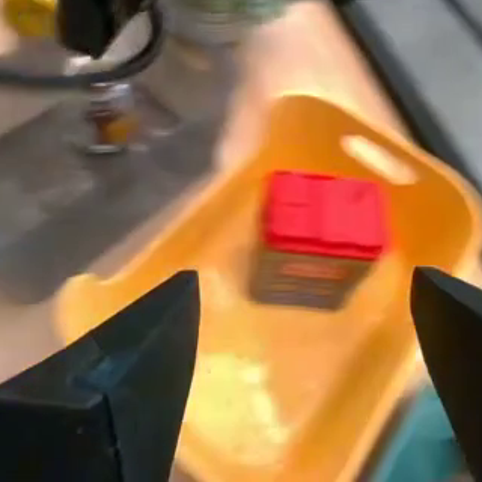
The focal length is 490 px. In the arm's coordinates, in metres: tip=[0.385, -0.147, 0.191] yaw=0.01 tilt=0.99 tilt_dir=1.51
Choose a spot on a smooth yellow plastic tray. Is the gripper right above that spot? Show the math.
Smooth yellow plastic tray: at (305, 369)
Going straight down, the gripper lands at: (238, 447)
Offset right in the picture ≈ 0.038 m
Offset up in the picture ≈ 0.043 m
Picture right, in the arm's axes = (cos(yaw), sin(yaw)) = (cos(0.01), sin(0.01)) = (1.000, 0.010)
Picture up, in the arm's axes = (-sin(yaw), cos(yaw)) = (-0.010, 1.000)
Move = offset right × picture right + offset up × picture up = 0.038 × (1.000, 0.010) + 0.043 × (-0.010, 1.000) = (0.038, 0.043) m
Target = tip + move = (0.385, -0.147) + (0.038, 0.043) = (0.423, -0.104) m
Length of the move = √(0.038² + 0.043²) = 0.057 m
Lined up (within 0.02 m)? 0.057 ≥ 0.02, so no
